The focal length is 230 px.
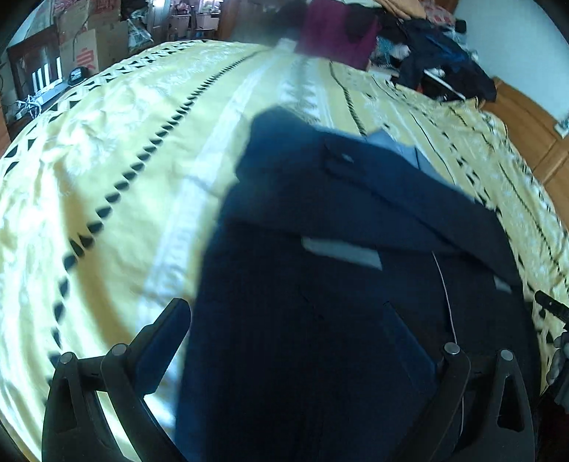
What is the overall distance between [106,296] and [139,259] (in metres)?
0.042

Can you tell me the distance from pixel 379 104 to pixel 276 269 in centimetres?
64.4

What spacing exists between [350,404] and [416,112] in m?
0.885

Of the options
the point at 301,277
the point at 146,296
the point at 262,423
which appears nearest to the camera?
the point at 262,423

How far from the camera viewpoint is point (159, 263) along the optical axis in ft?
0.520

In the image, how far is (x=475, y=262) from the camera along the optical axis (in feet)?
0.752

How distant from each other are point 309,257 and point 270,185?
0.285 feet

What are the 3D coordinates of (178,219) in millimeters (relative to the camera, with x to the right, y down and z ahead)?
(-96, -11, 188)

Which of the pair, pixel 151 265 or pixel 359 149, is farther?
pixel 359 149

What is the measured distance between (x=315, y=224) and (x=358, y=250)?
0.048 meters

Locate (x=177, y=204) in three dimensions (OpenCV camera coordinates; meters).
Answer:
(-0.102, -0.026, 0.198)

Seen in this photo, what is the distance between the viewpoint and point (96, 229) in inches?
6.17

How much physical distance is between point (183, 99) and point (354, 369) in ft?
1.513

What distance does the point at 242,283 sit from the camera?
0.531 ft

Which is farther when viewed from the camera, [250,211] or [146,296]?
[250,211]

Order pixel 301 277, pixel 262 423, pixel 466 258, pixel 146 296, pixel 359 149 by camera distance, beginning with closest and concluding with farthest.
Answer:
pixel 262 423 < pixel 146 296 < pixel 301 277 < pixel 466 258 < pixel 359 149

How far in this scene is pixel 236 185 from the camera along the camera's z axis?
0.224m

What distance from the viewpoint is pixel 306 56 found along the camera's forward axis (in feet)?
2.799

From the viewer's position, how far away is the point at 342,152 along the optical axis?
0.956 ft

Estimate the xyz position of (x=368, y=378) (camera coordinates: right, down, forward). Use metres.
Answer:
(0.062, 0.109, 0.133)

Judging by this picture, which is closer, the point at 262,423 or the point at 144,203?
the point at 262,423

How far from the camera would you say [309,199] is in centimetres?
22.8

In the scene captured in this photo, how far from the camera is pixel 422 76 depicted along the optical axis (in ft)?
3.077
